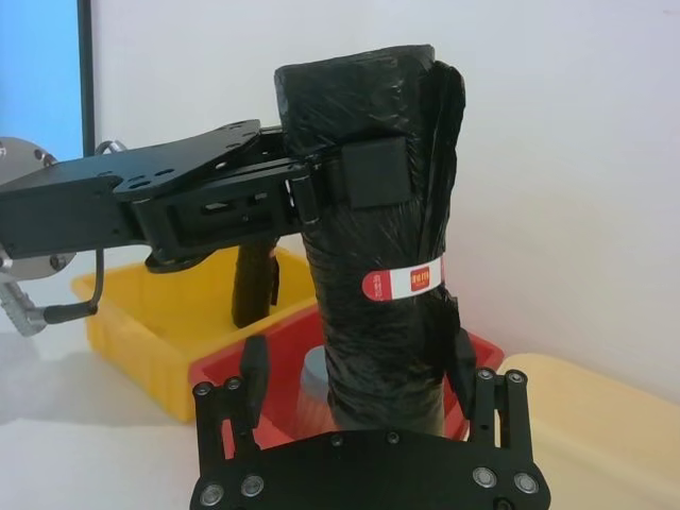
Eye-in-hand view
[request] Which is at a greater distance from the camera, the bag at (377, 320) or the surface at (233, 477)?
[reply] the bag at (377, 320)
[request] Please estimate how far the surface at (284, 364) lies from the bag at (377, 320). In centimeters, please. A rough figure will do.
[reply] 28 cm
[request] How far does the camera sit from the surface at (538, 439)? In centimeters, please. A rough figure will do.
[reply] 39 cm
